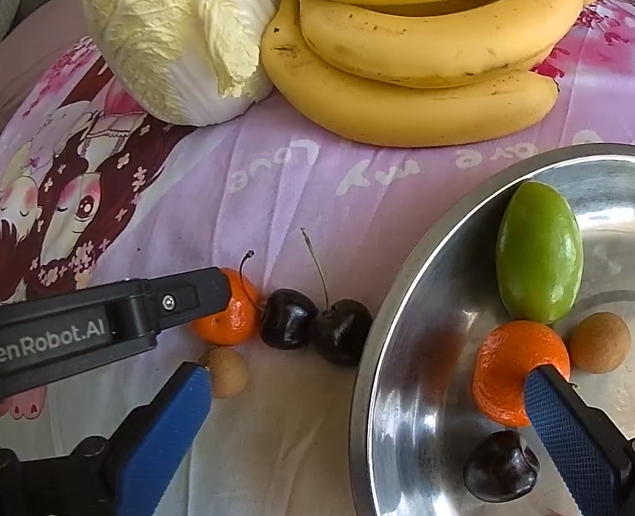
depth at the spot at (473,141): 7.5 inches
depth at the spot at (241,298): 6.8 inches
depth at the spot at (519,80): 6.7 inches
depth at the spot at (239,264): 7.9 inches
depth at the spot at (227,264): 8.0 inches
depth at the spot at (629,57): 6.9 inches
